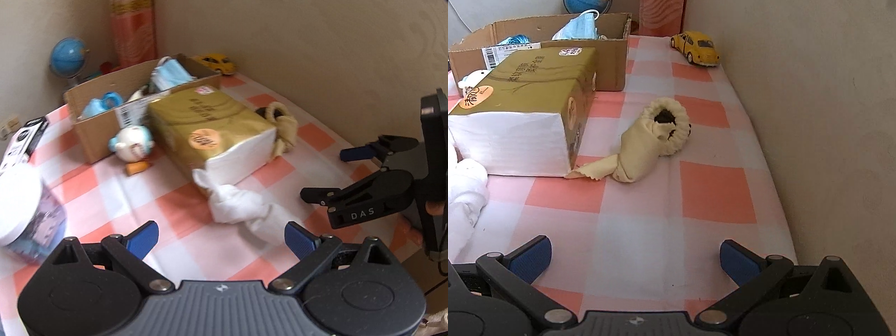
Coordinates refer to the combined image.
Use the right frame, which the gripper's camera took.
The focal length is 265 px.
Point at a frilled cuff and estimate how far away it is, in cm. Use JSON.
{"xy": [650, 142], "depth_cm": 17.7}
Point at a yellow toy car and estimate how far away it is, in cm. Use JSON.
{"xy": [697, 49], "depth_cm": 35.8}
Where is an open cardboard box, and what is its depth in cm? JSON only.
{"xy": [612, 64], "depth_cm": 26.4}
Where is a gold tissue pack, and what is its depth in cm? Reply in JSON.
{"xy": [528, 107], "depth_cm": 15.7}
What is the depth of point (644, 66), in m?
0.351
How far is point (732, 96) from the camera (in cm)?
30.4
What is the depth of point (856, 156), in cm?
11.6
